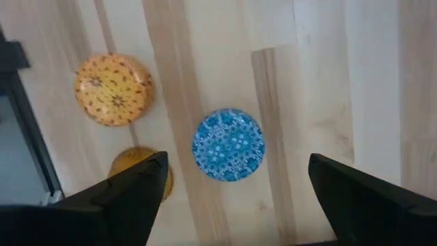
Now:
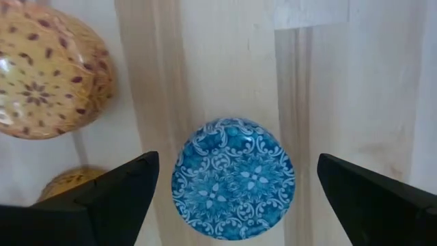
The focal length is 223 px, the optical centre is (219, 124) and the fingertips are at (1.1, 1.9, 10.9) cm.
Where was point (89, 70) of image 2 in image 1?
[144, 86]
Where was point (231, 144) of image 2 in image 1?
[224, 121]
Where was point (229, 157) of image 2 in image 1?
[224, 129]
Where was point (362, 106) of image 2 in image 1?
[313, 95]
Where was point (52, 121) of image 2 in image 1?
[126, 115]
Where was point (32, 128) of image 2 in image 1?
[115, 120]
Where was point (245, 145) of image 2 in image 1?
[232, 121]
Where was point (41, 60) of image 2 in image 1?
[121, 83]
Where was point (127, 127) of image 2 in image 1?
[161, 117]
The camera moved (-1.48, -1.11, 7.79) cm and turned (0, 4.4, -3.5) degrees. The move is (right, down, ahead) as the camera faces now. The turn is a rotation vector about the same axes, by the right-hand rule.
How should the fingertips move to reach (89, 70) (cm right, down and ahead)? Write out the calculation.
Match in image 1: (144, 86)
Lens distortion: small
Without the rotation = (144, 86) rotated by (0, -4.4, 3.5) degrees = (127, 80)
Shift in x = 127 - 89 = 38 px
Pixels from centre = 127 - 219 = -92 px
Depth = (focal length * move right - pixels from centre * move ahead) / shift = (223 * (-1.48) - (-92) * 7.79) / 38 = (-330.04 - (-716.68)) / 38 = 386.64 / 38 = 10.2 cm
Right of the camera = (x - centre x) * depth / focal length = (89 - 219) * 10.2 / 223 = -5.9 cm
Down from the camera = (y - centre y) * depth / focal length = (70 - 124) * 10.2 / 223 = -2.5 cm
Offset = (right, down, depth) - fingertips = (-5.9, -2.5, 10.2) - (1.1, 1.9, 10.9) = (-7.0, -4.4, -0.7) cm
Between the fingers? no
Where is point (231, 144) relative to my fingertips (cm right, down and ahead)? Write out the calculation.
Match in image 1: (224, 121)
Lens distortion: small
Without the rotation = (224, 121) rotated by (0, -4.4, 3.5) degrees = (207, 121)
Shift in x = 207 - 231 = -24 px
Pixels from centre = 207 - 219 = -12 px
Depth = (focal length * move right - pixels from centre * move ahead) / shift = (223 * (-1.48) - (-12) * 7.79) / (-24) = (-330.04 - (-93.48)) / (-24) = -236.56 / (-24) = 9.9 cm
Right of the camera = (x - centre x) * depth / focal length = (231 - 219) * 9.9 / 223 = 0.5 cm
Down from the camera = (y - centre y) * depth / focal length = (144 - 124) * 9.9 / 223 = 0.9 cm
Offset = (right, down, depth) - fingertips = (0.5, 0.9, 9.9) - (1.1, 1.9, 10.9) = (-0.6, -1.0, -1.0) cm
Between the fingers? maybe
